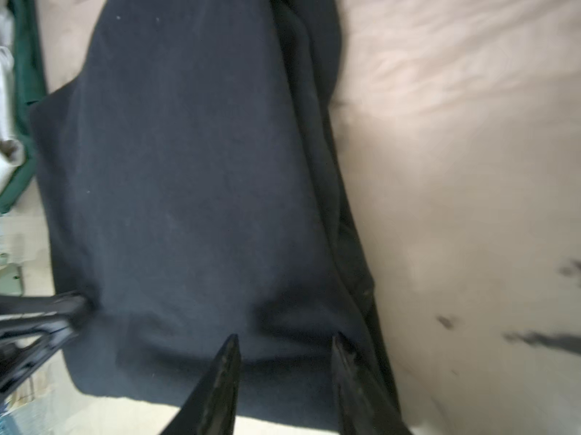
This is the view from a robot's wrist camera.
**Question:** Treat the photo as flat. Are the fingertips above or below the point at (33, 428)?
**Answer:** Above

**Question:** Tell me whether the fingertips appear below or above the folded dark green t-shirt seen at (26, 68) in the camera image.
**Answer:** Below

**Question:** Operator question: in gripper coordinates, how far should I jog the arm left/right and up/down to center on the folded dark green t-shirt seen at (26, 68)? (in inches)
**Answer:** Left: 12.5 inches, up: 4.1 inches

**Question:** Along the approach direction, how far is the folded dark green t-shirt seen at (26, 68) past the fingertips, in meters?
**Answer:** Roughly 0.286 meters

